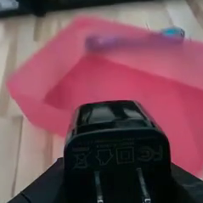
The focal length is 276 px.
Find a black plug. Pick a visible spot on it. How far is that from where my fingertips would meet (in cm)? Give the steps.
Where the fingertips would meet: at (114, 171), depth ≈ 11.0 cm
Black plug: at (114, 161), depth ≈ 8.2 cm
Forward = object depth - fingertip depth = 8.2 - 11.0 = -2.8 cm
Right of the fingertips ≈ -0.2 cm
Down from the fingertips ≈ -0.8 cm
Total distance = √(forward² + right² + down²) = √((-2.8)² + (-0.2)² + (-0.8)²) = 2.9 cm
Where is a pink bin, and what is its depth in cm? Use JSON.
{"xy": [138, 88], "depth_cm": 41.1}
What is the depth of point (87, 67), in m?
0.45
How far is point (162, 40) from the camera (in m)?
0.39
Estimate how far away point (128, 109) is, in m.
0.10
